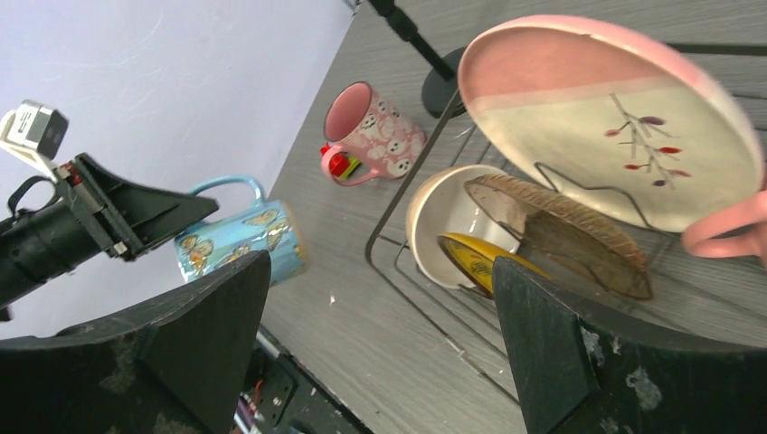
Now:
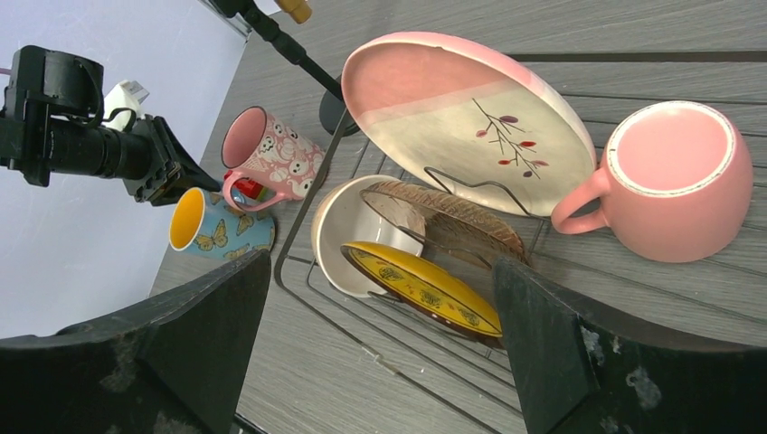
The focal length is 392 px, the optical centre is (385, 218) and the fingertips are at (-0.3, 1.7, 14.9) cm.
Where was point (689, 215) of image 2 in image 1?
out of view
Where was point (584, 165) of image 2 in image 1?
[743, 183]
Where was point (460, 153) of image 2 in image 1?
[579, 151]
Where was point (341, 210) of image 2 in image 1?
[438, 196]
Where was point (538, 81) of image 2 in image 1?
[708, 81]
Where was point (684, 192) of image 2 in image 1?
out of view
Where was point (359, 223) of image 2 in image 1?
[454, 211]
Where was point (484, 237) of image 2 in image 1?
[594, 245]
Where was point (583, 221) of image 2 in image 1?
[723, 245]
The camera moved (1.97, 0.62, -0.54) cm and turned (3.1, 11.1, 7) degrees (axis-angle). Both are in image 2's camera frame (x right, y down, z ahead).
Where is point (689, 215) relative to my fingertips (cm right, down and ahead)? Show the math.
Same point in image 1: out of view, so can't triangulate
Depth by eye ≈ 21.2 cm
Right of the camera ≈ 16.6 cm
Down from the camera ≈ -0.2 cm
From the fingertips = (right, down, depth) - fingertips = (16.6, -0.2, 21.2) - (-0.3, 1.7, 14.9) = (16.9, -1.9, 6.3) cm
Would the fingertips close on that exact spot? no
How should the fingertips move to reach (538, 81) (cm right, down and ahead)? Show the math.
Same point in image 1: (708, 81)
Lens distortion: small
With the camera's turn undone = (708, 81) rotated by (-3.1, -11.1, -7) degrees = (578, 90)
Parallax in x = 578 - 538 = 40 px
Pixels from centre = 578 - 385 = 193 px
Depth = (focal length · move right - pixels from centre · move ahead) / parallax = (392 · 1.97 - 193 · (-0.54)) / 40 = (772.24 - (-104.22)) / 40 = 876.46 / 40 = 21.9 cm
Right of the camera = (x - centre x) · depth / focal length = (538 - 385) · 21.9 / 392 = 8.5 cm
Down from the camera = (y - centre y) · depth / focal length = (81 - 218) · 21.9 / 392 = -7.7 cm
From the fingertips = (right, down, depth) - fingertips = (8.5, -7.7, 21.9) - (-0.3, 1.7, 14.9) = (8.8, -9.4, 7.0) cm
Would the fingertips close on that exact spot? no
